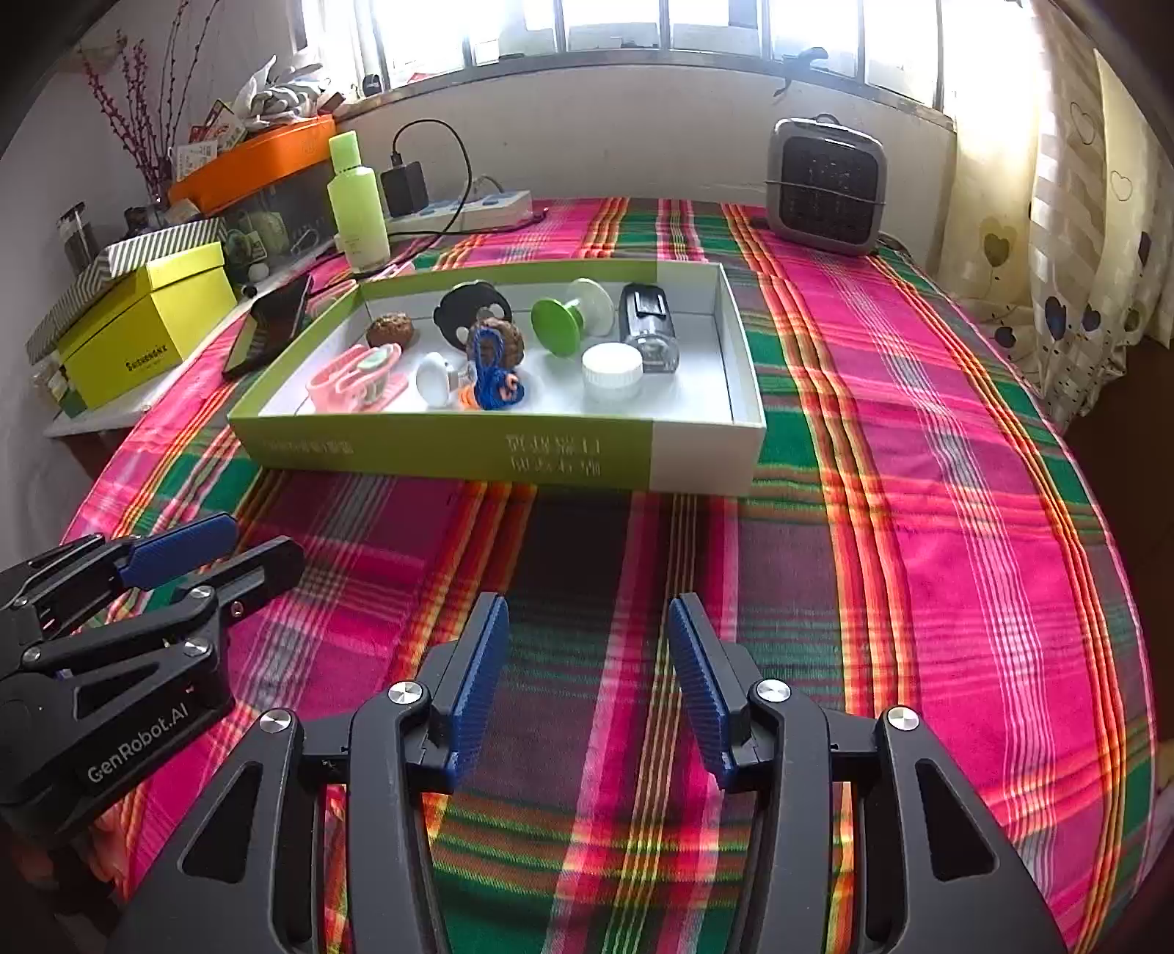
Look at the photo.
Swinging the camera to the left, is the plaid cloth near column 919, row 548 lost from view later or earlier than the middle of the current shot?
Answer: Earlier
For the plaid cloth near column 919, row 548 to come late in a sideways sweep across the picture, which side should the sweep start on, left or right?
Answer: Left
